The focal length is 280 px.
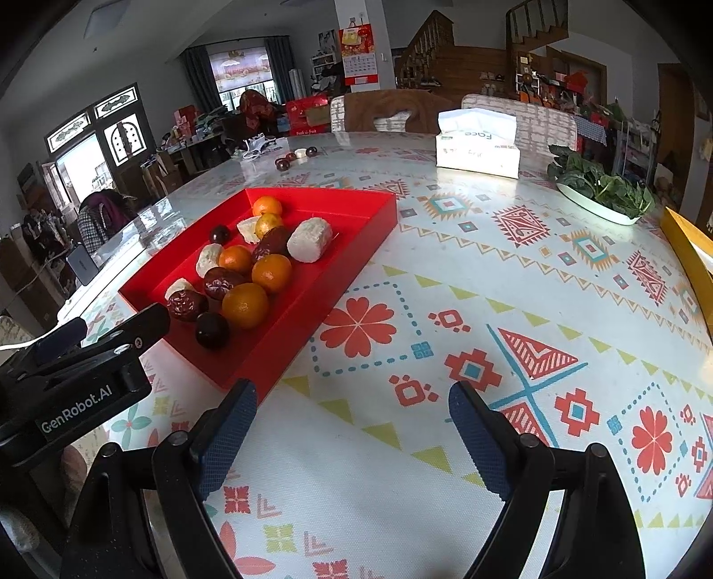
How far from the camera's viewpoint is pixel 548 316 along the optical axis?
0.553 feet

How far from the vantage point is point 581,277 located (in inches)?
7.41

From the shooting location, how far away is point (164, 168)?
3026 millimetres

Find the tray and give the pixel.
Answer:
[352, 232]

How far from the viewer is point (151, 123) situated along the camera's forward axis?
300.6cm

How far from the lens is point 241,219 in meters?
0.348

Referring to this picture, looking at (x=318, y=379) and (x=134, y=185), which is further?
(x=134, y=185)

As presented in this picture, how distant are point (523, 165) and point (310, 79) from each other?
694.5cm

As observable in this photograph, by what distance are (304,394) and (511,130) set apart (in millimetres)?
468

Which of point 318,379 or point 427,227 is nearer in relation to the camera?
point 318,379

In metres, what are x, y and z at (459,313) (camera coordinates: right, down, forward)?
(0.077, 0.004, 0.185)

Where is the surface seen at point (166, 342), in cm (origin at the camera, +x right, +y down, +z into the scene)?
(-13.0, 2.4, 16.0)

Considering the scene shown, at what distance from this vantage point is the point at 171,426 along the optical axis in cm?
15.0

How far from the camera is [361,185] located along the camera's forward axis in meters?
0.373

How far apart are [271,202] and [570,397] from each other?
0.340 m

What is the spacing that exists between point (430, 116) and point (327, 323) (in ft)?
2.914

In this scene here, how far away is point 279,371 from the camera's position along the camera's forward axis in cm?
16.7

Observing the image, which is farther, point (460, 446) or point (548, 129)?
point (548, 129)
